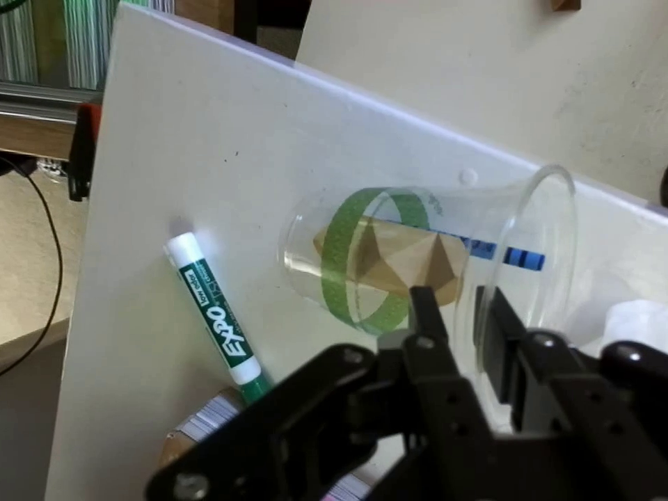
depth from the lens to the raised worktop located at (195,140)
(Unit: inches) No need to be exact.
About 11 inches.
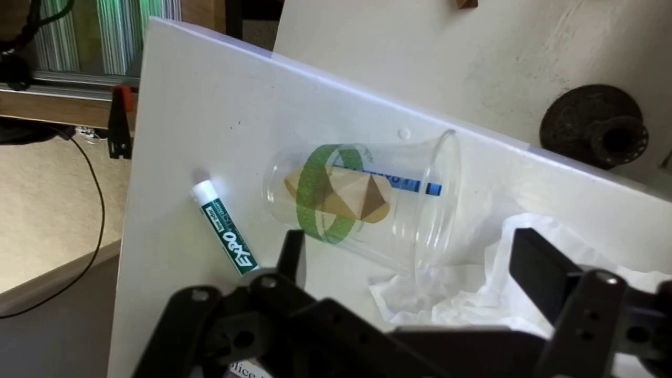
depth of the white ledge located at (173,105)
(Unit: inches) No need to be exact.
About 12 inches.
